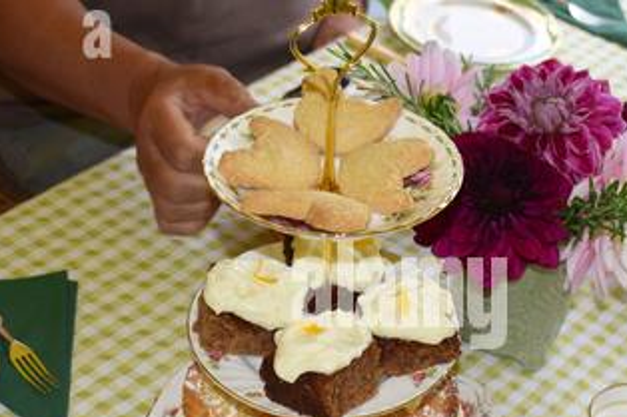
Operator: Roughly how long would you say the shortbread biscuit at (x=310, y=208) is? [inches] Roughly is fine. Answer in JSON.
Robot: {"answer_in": 3}
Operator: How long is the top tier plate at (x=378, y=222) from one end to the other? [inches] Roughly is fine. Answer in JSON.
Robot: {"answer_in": 6}
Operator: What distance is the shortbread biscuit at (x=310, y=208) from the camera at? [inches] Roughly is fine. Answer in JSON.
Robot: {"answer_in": 38}
